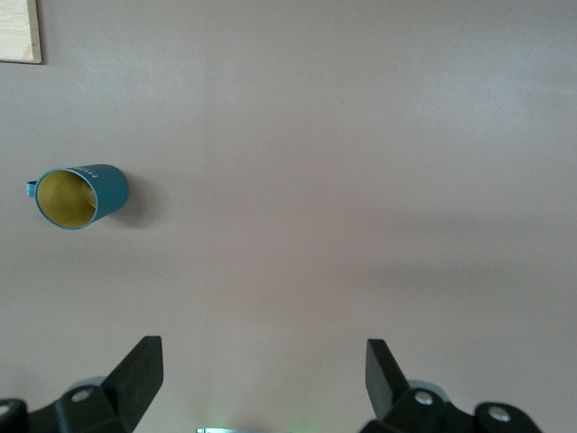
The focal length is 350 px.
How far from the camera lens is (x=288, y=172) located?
0.530 meters

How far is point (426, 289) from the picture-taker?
0.574 meters

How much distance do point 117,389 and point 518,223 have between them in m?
0.599

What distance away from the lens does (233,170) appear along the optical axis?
1.741ft

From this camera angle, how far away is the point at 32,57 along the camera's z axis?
0.488 meters

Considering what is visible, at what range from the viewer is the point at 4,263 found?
57.7 centimetres

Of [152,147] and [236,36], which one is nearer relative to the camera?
[236,36]

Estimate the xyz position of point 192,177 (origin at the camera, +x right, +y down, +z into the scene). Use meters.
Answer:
(-0.151, -0.062, 0.535)

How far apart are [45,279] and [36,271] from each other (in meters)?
0.019

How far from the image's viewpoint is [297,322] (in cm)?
59.3

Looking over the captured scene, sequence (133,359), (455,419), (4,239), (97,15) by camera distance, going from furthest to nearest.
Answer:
(4,239)
(97,15)
(133,359)
(455,419)

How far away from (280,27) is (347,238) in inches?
12.70

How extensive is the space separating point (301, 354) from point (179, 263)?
262 millimetres

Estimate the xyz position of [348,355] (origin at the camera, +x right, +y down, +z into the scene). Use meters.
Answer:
(0.101, 0.241, 0.609)

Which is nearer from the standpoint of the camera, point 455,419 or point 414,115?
point 455,419

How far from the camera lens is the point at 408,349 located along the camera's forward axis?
1.979 ft

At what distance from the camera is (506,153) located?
1.696ft

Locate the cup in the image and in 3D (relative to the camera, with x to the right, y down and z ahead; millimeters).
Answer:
(79, 196), at (-323, -33, 530)
